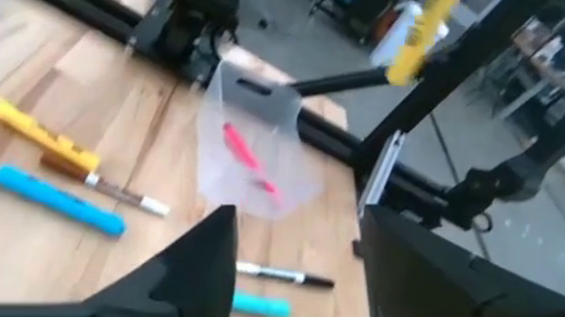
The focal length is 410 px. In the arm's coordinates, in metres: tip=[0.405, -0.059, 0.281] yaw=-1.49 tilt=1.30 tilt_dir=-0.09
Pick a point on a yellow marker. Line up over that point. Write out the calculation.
Yellow marker: pixel (3, 111)
Spot straight below the gripper: below the image
Error right in the image ≈ -0.161 m
Error up in the image ≈ 0.268 m
Image right, in the arm's axes = (cos(yaw), sin(yaw)) = (cos(-1.49), sin(-1.49)) = (0.081, -0.997)
Image up, in the arm's axes = (-sin(yaw), cos(yaw)) = (0.997, 0.081)
Move = error right * image right + error up * image up = -0.161 * (0.081, -0.997) + 0.268 * (0.997, 0.081) = (0.254, 0.182) m
Goal = tip + move = (0.405, -0.059) + (0.254, 0.182) = (0.659, 0.123) m
Length of the move = sqrt(0.254^2 + 0.182^2) = 0.312 m
Lined up before the move (within 0.02 m)? 0.312 >= 0.02, so no
